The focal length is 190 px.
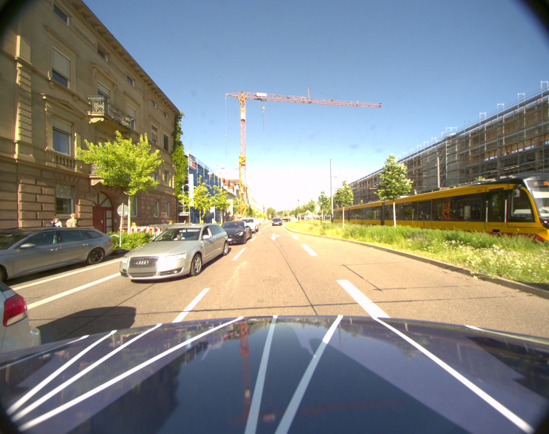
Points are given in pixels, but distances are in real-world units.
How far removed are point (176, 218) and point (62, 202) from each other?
11868 millimetres

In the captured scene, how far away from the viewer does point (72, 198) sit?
11.7 m

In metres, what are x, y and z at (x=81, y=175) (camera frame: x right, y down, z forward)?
(-12.11, -2.73, 12.04)

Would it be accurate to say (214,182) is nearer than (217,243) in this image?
No

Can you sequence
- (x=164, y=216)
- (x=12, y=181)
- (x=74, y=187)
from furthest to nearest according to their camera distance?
(x=164, y=216) → (x=74, y=187) → (x=12, y=181)

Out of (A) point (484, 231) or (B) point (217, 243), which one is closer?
(B) point (217, 243)

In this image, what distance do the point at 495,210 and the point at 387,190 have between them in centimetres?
566

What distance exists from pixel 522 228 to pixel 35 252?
743 inches

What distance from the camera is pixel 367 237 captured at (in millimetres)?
10559

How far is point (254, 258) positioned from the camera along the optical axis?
25.9 ft

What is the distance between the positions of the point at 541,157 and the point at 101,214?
5697 centimetres

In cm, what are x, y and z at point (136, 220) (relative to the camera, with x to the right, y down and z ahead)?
(-1211, 13, 1681)

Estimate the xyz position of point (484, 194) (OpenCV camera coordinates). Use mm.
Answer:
(11243, -1329, 10387)

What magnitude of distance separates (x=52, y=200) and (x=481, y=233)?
77.6ft

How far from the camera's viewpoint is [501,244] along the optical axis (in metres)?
8.66

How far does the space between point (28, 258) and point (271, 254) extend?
757cm

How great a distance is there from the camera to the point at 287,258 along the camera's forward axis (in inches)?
311

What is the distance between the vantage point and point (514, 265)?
4.22 m

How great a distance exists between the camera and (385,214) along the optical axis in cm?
2042

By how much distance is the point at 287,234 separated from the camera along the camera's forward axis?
17.8 m

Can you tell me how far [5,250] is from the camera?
520 cm

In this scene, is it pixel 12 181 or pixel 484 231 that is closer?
pixel 12 181

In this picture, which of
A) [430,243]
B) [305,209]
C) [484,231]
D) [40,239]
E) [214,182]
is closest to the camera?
[40,239]
